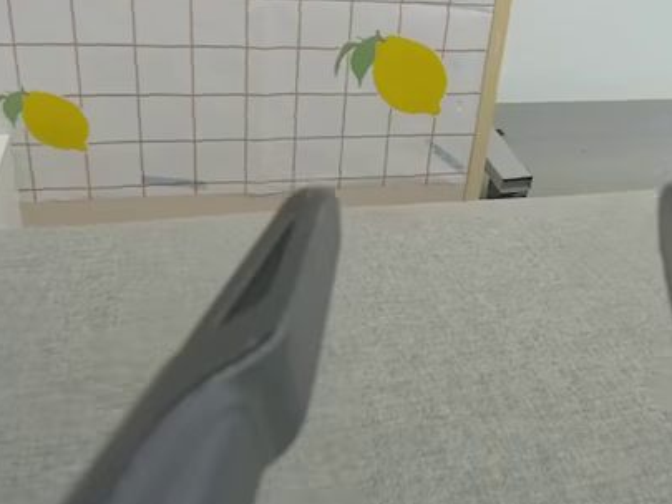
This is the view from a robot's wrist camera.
The camera's distance to pixel (150, 110) comes out to 82 cm.
The actual distance between pixel (621, 158) and pixel (236, 201) is close to 62 cm.
Looking through the camera, pixel (236, 201) is about 89 cm away.
The camera is separated from pixel (629, 229) by 33 cm.
Comparing how far pixel (621, 158) and pixel (531, 216) are from the camera, the nearer is pixel (531, 216).
Between pixel (22, 50) and pixel (279, 397), the lens is nearest to pixel (279, 397).
